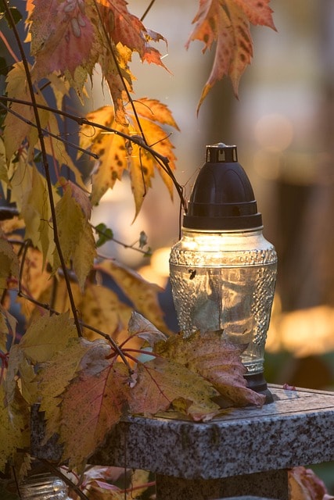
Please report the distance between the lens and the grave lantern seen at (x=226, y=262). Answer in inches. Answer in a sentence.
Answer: The scene depth at the grave lantern seen at (x=226, y=262) is 43.9 inches.
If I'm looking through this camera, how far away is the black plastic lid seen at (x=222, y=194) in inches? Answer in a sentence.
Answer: The camera sees the black plastic lid seen at (x=222, y=194) at a depth of 43.7 inches.
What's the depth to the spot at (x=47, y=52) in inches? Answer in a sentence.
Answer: The spot at (x=47, y=52) lies at roughly 41.2 inches from the camera.
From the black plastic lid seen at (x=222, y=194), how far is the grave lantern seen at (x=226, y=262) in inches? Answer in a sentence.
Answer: A straight line from the black plastic lid seen at (x=222, y=194) to the grave lantern seen at (x=226, y=262) would be 2.4 inches long.
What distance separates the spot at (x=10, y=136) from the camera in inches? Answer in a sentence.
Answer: The distance between the camera and the spot at (x=10, y=136) comes out to 44.4 inches.
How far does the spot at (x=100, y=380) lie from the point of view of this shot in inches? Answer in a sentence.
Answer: The spot at (x=100, y=380) appears at a camera distance of 39.9 inches.
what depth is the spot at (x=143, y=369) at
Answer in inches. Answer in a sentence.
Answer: The spot at (x=143, y=369) lies at roughly 40.1 inches from the camera.
